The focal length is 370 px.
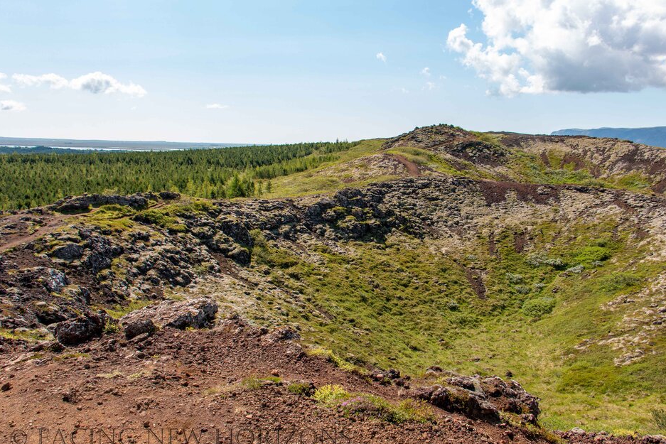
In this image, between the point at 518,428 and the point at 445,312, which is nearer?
the point at 518,428

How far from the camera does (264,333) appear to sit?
2170cm

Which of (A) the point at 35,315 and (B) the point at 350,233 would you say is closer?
(A) the point at 35,315

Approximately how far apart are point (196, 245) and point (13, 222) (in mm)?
17527

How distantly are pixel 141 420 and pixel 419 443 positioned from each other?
1015 cm

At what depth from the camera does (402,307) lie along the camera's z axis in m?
51.5

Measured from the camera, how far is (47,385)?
1574 centimetres

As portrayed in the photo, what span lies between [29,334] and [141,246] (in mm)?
17770

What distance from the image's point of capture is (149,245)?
134 ft

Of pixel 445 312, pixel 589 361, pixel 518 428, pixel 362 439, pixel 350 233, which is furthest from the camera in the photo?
pixel 350 233

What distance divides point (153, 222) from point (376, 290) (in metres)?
30.8

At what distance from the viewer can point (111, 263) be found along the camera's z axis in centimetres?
3541

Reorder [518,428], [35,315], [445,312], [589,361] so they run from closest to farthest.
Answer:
1. [518,428]
2. [35,315]
3. [589,361]
4. [445,312]

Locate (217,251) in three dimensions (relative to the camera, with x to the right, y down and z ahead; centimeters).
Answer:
(-1494, 383, 4832)

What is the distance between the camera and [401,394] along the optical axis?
17.1 meters

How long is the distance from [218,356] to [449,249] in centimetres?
5621

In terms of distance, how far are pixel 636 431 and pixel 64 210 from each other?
54.8 meters

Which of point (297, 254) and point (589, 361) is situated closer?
point (589, 361)

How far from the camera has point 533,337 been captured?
4528cm

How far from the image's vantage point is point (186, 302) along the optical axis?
82.4 feet

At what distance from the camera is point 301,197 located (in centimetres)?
7162

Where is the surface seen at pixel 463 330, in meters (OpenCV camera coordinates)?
(17.54, 14.61, 49.06)

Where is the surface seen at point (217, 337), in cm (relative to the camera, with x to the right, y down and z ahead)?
(-652, 655, 2105)
